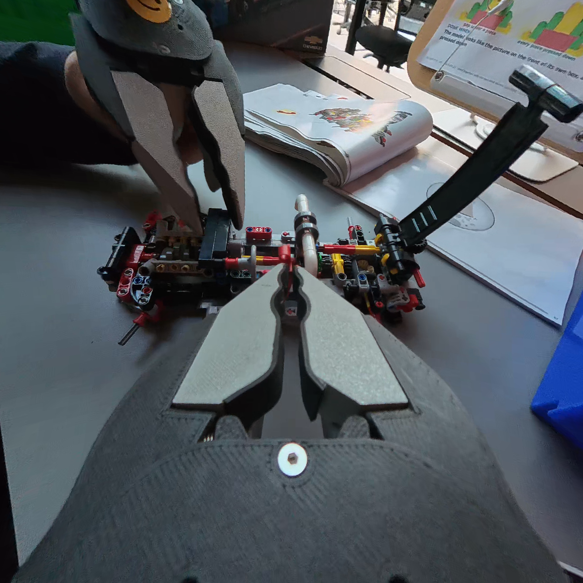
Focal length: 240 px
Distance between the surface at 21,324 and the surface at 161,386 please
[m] That's roughly 0.181m.
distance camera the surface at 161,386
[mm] I'd say 68mm.
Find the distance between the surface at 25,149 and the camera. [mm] Close to 238mm.
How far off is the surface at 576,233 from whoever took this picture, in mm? It's roughly 290mm from the lens.
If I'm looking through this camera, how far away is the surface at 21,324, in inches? The camera is 6.7in from the surface at 21,324.
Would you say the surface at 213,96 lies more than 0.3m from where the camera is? No
